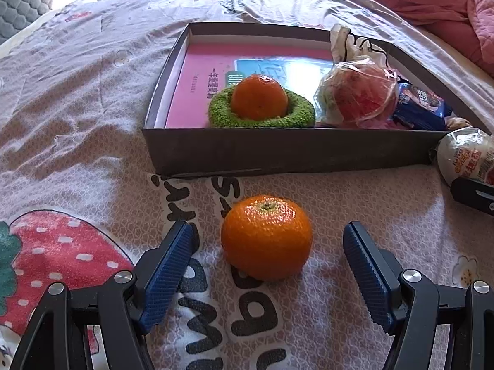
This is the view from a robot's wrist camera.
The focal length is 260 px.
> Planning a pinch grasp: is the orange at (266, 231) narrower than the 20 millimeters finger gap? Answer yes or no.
No
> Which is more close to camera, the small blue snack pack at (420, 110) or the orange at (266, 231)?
The orange
